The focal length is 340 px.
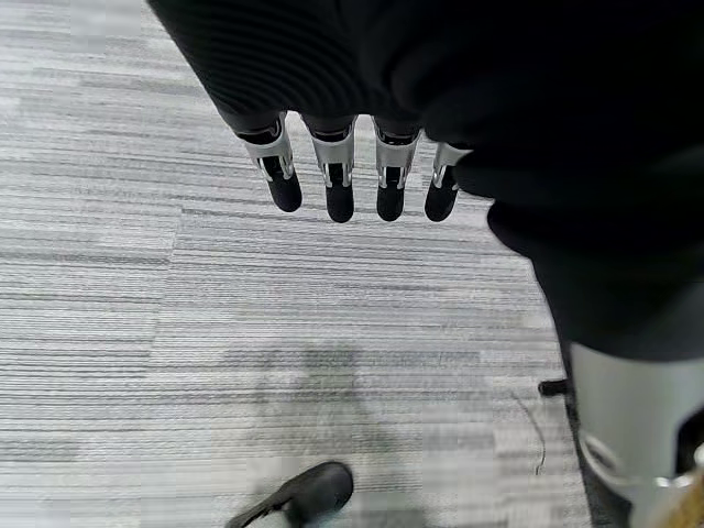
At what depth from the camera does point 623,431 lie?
0.080 m

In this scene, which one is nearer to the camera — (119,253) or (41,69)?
(119,253)

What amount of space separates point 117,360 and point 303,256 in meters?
0.316

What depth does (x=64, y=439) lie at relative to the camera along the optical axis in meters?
0.462

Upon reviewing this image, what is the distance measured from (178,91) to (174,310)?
474mm

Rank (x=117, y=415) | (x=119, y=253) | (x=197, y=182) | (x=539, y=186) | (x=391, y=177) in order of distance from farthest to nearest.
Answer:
(x=197, y=182)
(x=119, y=253)
(x=117, y=415)
(x=391, y=177)
(x=539, y=186)

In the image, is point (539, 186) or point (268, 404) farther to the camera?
point (268, 404)

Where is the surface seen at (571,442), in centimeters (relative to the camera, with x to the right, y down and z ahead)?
(33.9, 25.5, 55.5)

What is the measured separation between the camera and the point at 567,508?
52.0cm

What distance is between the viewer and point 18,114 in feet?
2.096

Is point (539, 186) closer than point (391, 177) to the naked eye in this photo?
Yes

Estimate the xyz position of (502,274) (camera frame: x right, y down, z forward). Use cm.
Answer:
(26.7, -1.8, 64.8)

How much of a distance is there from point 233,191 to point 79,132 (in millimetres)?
311

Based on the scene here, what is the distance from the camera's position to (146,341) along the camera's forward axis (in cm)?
51.8

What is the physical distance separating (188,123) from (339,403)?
603 millimetres

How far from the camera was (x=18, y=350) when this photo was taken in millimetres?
493

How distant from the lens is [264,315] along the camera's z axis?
557 mm

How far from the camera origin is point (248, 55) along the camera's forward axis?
7.2cm

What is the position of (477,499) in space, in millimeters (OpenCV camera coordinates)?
(173, 317, 507)

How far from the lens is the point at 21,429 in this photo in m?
0.459

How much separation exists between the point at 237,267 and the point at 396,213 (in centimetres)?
44.0

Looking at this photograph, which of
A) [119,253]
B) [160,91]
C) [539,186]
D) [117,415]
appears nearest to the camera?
[539,186]

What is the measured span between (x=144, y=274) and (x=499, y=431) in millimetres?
618
